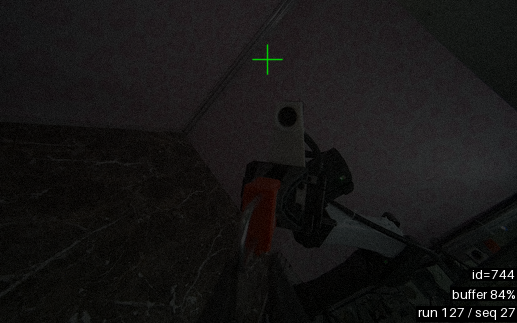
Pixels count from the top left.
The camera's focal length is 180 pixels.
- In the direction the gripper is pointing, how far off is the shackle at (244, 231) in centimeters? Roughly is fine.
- 1 cm.
